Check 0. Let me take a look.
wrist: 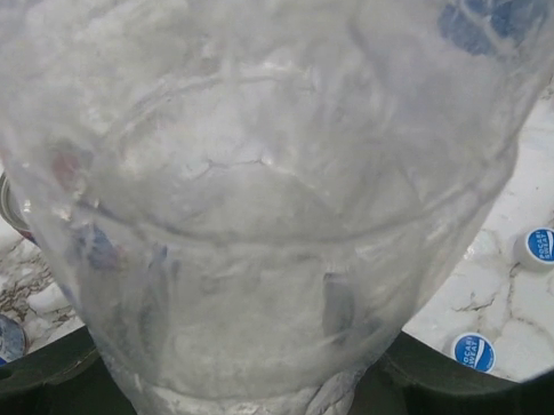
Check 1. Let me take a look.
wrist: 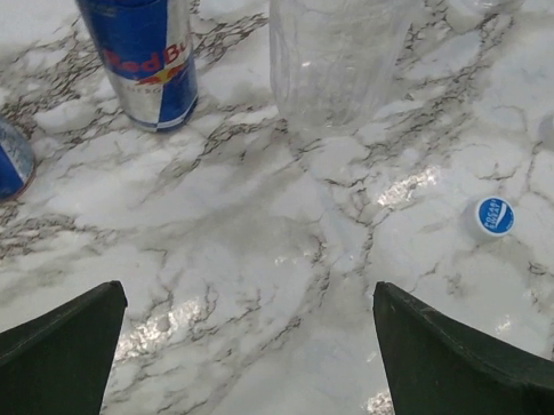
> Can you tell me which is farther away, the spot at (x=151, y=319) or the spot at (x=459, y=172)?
The spot at (x=459, y=172)
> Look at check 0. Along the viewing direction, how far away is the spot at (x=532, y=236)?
31.7 centimeters
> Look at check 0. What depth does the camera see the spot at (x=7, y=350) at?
28.5 centimeters
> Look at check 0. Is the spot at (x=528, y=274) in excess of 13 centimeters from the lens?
Yep
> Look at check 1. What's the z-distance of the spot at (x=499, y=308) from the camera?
29.7 centimeters
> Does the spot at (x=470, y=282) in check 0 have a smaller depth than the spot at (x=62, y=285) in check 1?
Nope
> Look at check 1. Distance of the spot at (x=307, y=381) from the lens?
26.9 centimeters
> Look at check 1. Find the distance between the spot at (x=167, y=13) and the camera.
20.9 centimeters
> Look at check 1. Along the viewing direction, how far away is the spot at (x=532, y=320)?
29.6 centimeters
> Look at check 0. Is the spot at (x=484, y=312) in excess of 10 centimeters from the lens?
Yep
